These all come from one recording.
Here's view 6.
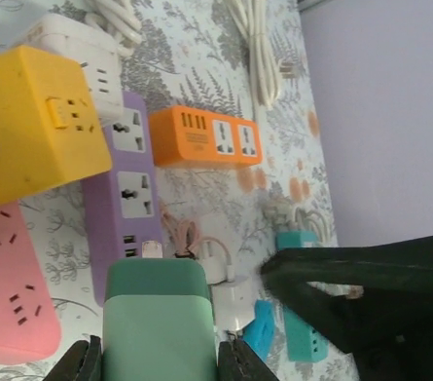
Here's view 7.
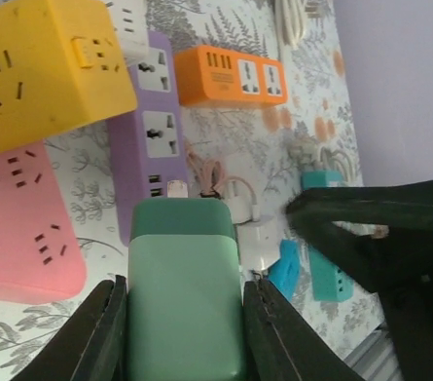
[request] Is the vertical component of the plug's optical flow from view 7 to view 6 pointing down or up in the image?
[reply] Down
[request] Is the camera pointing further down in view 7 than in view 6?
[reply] Yes
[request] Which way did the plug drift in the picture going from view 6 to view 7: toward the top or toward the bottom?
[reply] Toward the top
